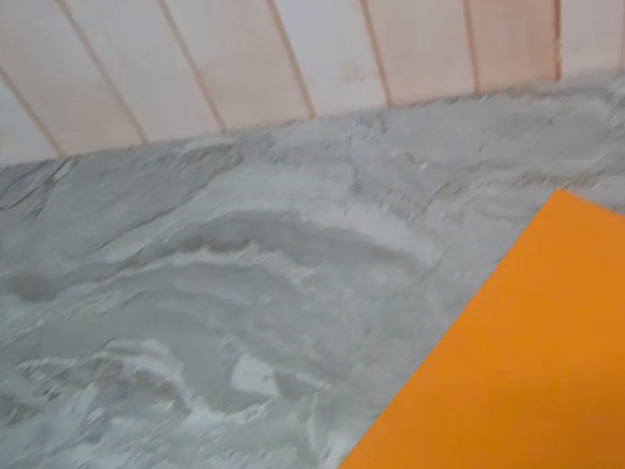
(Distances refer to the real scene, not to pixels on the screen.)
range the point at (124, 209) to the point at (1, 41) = 13.1 centimetres.
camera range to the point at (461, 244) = 36.0 centimetres.
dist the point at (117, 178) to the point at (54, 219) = 5.3 centimetres.
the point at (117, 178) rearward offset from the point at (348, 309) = 18.7 centimetres.
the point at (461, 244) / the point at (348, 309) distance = 8.0 centimetres.
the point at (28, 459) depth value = 35.9 centimetres.
